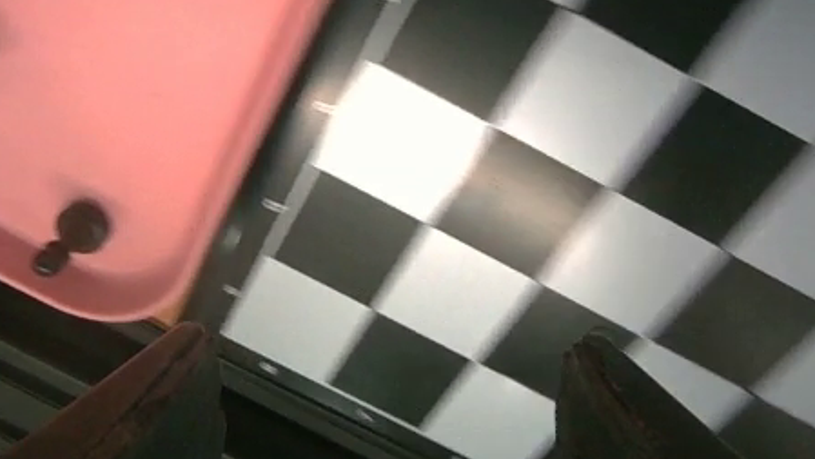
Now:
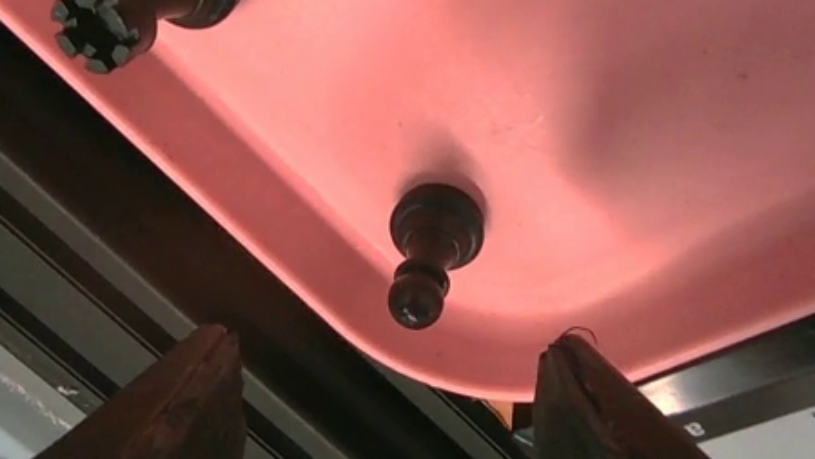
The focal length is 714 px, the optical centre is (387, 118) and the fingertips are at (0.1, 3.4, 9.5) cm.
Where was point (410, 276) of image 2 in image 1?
[46, 250]
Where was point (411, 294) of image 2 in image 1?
[44, 258]
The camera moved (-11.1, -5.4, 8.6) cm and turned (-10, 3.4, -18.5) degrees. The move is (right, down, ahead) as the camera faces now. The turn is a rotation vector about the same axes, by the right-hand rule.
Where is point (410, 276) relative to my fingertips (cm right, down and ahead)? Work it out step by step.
Same point in image 1: (46, 250)
Lens distortion: small
With the camera's turn undone = (46, 250) rotated by (10, -3.4, 18.5) degrees = (-11, 4)
Parallax in x = -11 − 410 = -421 px
Pixels from centre = -11 − 387 = -398 px
Depth = (focal length × move right − pixels from centre × move ahead) / parallax = (714 × (-11.1) − (-398) × 8.6) / (-421) = (-7925.4 − (-3422.8)) / (-421) = -4502.6 / (-421) = 10.7 cm
Right of the camera = (x − centre x) × depth / focal length = (410 − 387) × 10.7 / 714 = 0.3 cm
Down from the camera = (y − centre y) × depth / focal length = (276 − 118) × 10.7 / 714 = 2.4 cm
Offset = (right, down, depth) − fingertips = (0.3, 2.4, 10.7) − (0.1, 3.4, 9.5) = (0.2, -1.0, 1.2) cm
Would closing now pinch that exact spot? maybe
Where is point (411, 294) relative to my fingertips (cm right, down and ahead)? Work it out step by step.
Same point in image 1: (44, 258)
Lens distortion: small
With the camera's turn undone = (44, 258) rotated by (10, -3.4, 18.5) degrees = (-15, 11)
Parallax in x = -15 − 411 = -426 px
Pixels from centre = -15 − 387 = -402 px
Depth = (focal length × move right − pixels from centre × move ahead) / parallax = (714 × (-11.1) − (-402) × 8.6) / (-426) = (-7925.4 − (-3457.2)) / (-426) = -4468.2 / (-426) = 10.5 cm
Right of the camera = (x − centre x) × depth / focal length = (411 − 387) × 10.5 / 714 = 0.4 cm
Down from the camera = (y − centre y) × depth / focal length = (294 − 118) × 10.5 / 714 = 2.6 cm
Offset = (right, down, depth) − fingertips = (0.4, 2.6, 10.5) − (0.1, 3.4, 9.5) = (0.3, -0.8, 1.0) cm
Would closing now pinch that exact spot? maybe
